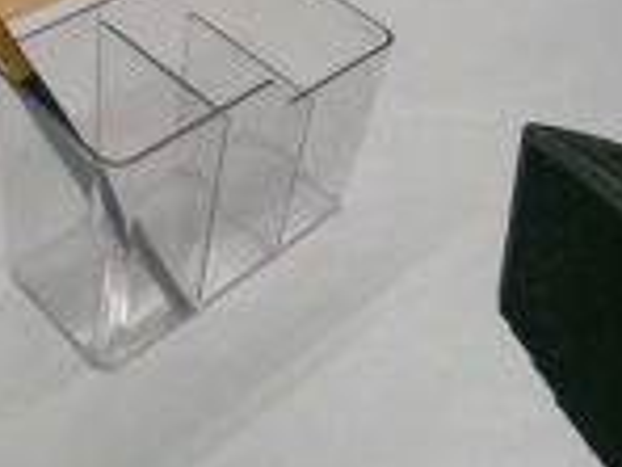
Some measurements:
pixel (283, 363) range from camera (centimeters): 33
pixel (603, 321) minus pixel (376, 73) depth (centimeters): -23
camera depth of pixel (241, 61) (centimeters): 31
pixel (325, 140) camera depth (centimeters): 32
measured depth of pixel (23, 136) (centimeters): 26
